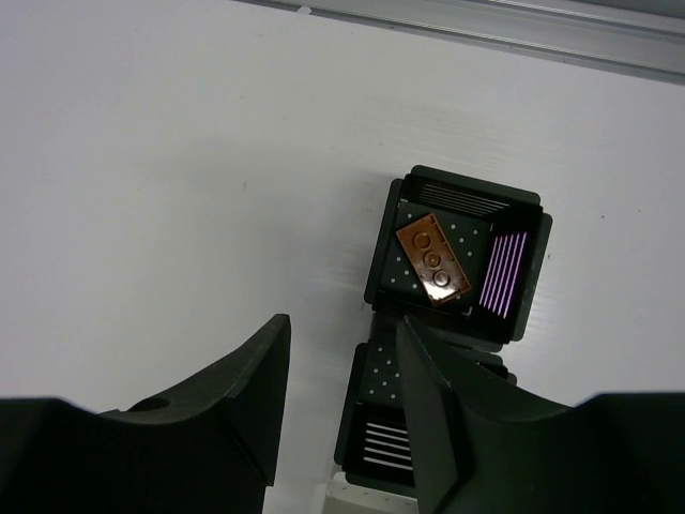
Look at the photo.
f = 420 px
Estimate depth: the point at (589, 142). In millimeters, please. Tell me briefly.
Depth: 313 millimeters.
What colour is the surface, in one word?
White
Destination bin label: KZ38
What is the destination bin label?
The destination bin label is KZ38.
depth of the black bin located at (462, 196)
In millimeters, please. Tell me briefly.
The camera is 243 millimeters from the black bin located at (462, 196).
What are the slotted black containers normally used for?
holding small items
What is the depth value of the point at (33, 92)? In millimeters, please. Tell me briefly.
Looks like 350 millimeters.
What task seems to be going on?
sorting pieces into containers
